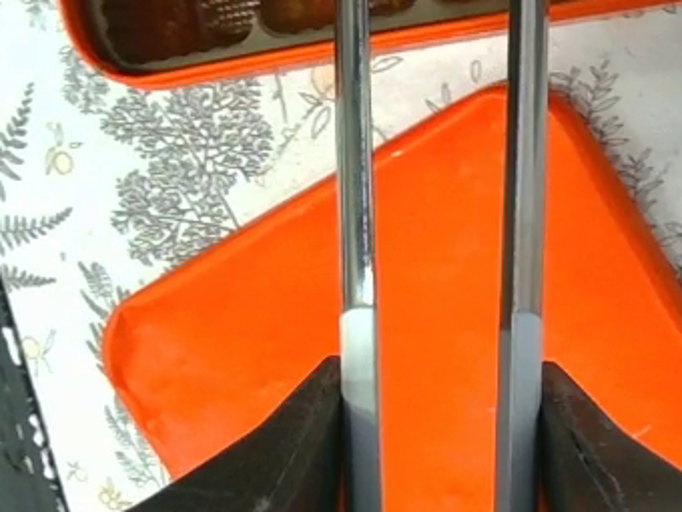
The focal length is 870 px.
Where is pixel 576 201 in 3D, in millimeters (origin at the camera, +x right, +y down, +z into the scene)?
(67, -15, 241)

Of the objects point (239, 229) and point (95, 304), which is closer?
point (239, 229)

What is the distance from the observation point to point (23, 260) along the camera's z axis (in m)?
0.325

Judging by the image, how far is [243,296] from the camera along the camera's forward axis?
28.9 centimetres

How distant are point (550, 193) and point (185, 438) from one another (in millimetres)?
156

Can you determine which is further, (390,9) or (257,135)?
(257,135)

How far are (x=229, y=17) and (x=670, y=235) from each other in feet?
0.457

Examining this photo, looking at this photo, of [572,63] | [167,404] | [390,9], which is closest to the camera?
[390,9]

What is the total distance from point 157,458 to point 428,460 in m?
0.100

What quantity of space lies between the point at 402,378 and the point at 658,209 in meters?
0.096

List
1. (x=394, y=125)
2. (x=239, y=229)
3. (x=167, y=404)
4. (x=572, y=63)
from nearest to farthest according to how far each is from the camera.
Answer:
(x=572, y=63) → (x=394, y=125) → (x=239, y=229) → (x=167, y=404)

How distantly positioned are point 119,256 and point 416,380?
4.44 inches

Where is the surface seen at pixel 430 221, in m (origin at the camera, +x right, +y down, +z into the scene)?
(0.027, -0.010, 0.260)

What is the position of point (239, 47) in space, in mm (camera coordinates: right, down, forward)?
(-24, -51, 219)

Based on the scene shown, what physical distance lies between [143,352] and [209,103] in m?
0.088

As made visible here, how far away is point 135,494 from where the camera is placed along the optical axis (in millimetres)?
335

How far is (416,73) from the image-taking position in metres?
0.258

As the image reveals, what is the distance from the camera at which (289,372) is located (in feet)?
0.958

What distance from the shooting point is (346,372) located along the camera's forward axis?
4.73 inches

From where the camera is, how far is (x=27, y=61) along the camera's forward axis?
0.303 m

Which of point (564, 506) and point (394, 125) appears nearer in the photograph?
point (564, 506)

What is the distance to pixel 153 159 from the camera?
0.296 m

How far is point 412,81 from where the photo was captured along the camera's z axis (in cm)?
25.9
